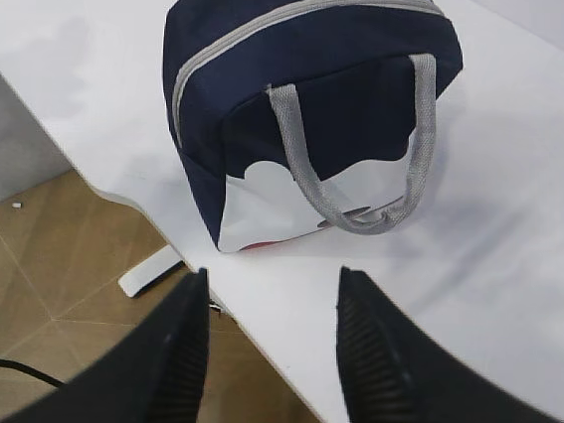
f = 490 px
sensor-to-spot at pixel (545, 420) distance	65mm
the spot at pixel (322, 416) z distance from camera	399mm
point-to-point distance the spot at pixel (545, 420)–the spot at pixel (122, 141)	552mm
